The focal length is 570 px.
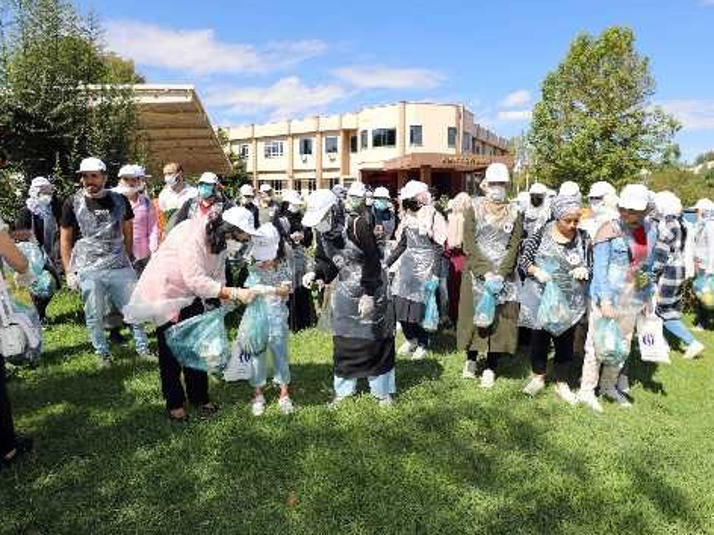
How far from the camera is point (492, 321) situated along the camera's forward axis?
5.28 m

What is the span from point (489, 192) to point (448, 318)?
2.12 m

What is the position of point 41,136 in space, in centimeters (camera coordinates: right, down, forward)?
(-523, -217, 932)

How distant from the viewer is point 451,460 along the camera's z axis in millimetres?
3849

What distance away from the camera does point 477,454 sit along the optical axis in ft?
13.0

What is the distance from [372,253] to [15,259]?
2.39 metres

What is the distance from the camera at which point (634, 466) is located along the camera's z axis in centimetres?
385

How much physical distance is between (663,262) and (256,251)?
490 centimetres

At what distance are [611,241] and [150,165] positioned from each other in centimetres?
1092

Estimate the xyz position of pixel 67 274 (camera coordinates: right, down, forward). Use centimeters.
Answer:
(-279, 7, 542)

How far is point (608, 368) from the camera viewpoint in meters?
5.03

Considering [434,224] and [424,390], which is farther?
[434,224]

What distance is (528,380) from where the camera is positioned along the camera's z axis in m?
5.60

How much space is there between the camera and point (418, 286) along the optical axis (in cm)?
612

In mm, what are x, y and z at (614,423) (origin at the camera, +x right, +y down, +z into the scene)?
(2059, 1251, 4579)

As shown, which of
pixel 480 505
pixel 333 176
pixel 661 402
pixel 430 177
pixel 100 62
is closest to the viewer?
pixel 480 505

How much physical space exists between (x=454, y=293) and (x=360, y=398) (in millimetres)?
2447

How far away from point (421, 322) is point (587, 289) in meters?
1.79

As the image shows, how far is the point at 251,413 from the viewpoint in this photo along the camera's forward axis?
4.52 meters

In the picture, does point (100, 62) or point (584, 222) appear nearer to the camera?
point (584, 222)

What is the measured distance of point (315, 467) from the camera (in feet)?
12.2

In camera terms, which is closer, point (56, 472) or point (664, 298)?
point (56, 472)

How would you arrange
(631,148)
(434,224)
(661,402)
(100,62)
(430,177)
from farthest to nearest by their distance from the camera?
(430,177), (631,148), (100,62), (434,224), (661,402)
